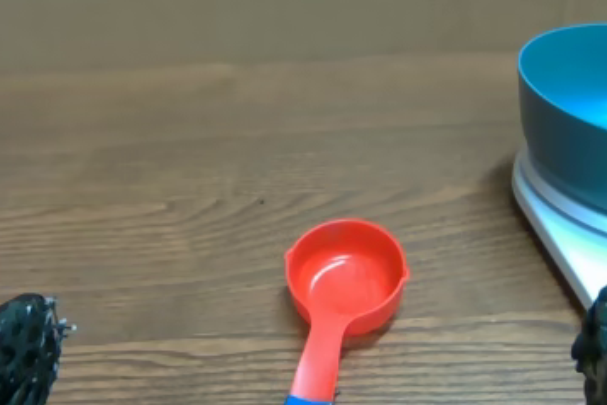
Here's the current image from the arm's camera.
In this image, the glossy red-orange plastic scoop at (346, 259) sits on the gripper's right.
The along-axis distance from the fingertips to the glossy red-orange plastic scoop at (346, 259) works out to 18.6cm.
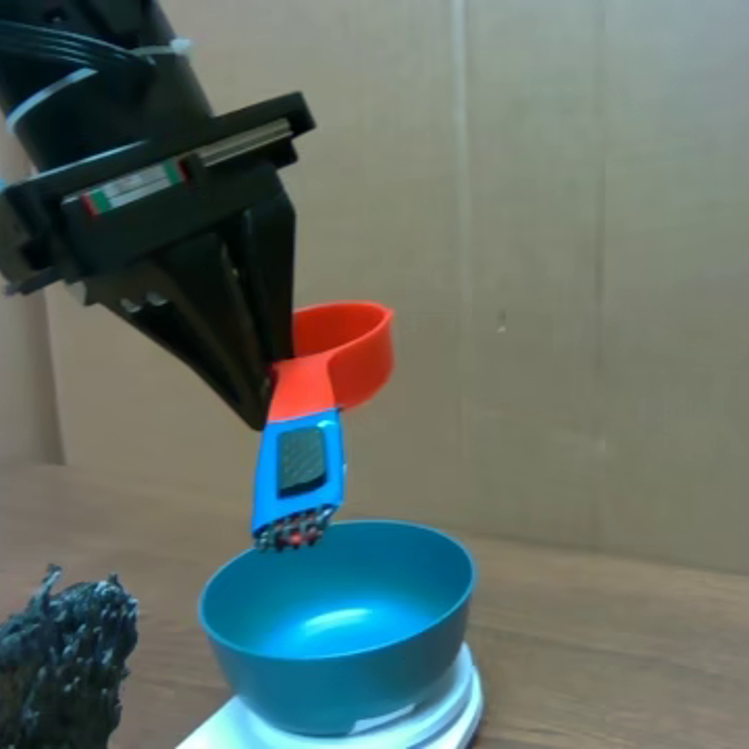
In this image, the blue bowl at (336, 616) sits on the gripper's left.
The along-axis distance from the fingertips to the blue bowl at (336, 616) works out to 29.0cm.
